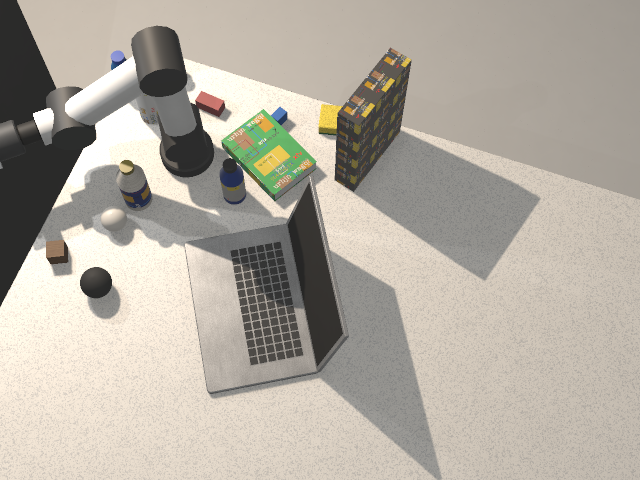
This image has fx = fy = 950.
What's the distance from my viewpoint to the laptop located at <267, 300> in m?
2.02
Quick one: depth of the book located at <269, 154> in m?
2.14
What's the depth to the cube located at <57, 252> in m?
2.03
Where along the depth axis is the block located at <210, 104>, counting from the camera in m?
2.20
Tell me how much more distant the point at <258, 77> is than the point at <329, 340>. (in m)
1.35
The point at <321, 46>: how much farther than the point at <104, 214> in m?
1.21
